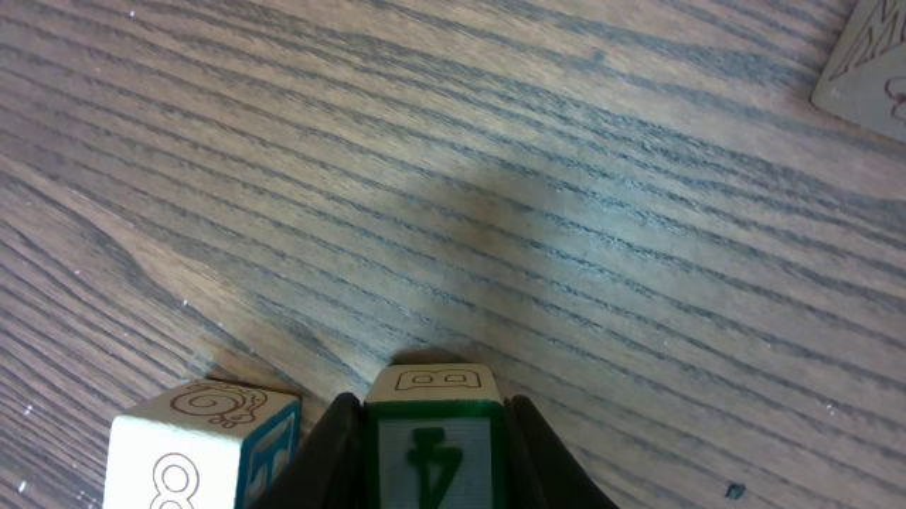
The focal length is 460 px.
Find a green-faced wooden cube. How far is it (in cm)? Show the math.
Location: (435, 467)
Opposite edges: (367, 436), (501, 436)
Size in the image = 501 - 367 = 134 px
Physical size ≈ 2.4 cm
Distance from the camera = focal length × physical size / size in the image = 460 × 2.4 / 134 = 8.2 cm
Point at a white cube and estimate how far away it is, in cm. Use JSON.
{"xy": [205, 440], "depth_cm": 9.7}
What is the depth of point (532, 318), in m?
0.122
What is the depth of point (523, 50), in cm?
12.3
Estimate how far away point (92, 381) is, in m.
0.133
